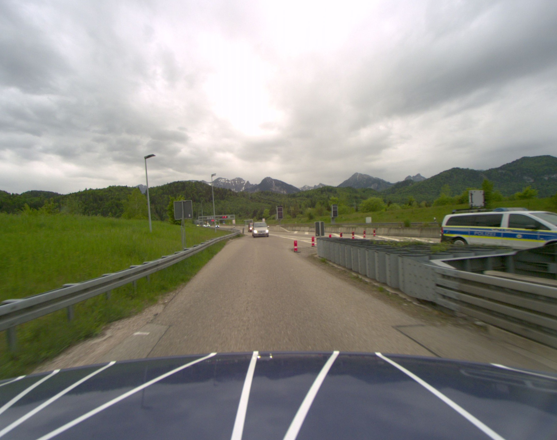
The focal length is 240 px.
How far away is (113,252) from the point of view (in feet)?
27.6

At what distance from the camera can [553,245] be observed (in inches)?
370

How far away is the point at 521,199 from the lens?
4871cm

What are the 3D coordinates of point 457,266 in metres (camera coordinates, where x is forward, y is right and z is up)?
(5.18, 3.60, -0.96)

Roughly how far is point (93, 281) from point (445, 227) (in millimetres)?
15223

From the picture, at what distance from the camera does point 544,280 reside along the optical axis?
5.08 m

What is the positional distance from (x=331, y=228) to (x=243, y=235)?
1288 centimetres

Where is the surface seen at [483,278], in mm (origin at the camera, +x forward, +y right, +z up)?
(5144, 4067, -1182)

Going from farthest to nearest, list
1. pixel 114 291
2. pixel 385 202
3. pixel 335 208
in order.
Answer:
1. pixel 385 202
2. pixel 335 208
3. pixel 114 291

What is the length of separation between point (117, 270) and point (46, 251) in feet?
8.13

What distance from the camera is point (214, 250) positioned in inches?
582

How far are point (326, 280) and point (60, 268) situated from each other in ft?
25.0

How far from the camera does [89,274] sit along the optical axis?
6.19 metres

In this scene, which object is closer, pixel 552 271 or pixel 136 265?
pixel 552 271

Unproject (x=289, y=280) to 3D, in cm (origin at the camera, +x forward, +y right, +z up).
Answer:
(757, 29, -192)

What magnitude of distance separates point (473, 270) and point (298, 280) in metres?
4.12

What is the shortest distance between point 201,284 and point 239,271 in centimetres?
212

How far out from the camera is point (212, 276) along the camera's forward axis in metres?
8.15

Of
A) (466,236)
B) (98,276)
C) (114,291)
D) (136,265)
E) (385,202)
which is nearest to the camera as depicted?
(114,291)

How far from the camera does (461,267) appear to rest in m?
5.04

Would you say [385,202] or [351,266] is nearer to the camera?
[351,266]

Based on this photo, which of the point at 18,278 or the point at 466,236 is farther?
the point at 466,236

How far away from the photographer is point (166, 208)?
42.7m
